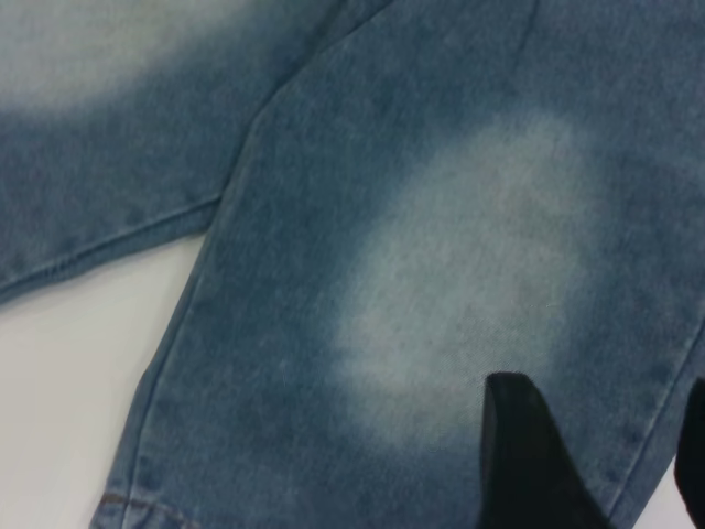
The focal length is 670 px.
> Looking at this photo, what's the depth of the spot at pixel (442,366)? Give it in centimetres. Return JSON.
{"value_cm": 29.6}
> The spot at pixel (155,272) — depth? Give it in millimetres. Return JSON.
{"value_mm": 299}
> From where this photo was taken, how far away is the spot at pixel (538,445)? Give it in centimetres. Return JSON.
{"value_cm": 9.9}
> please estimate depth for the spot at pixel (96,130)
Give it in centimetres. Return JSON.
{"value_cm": 30.4}
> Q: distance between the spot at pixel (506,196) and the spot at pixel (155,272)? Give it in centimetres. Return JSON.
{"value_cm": 16.3}
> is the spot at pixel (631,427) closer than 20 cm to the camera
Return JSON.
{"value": false}
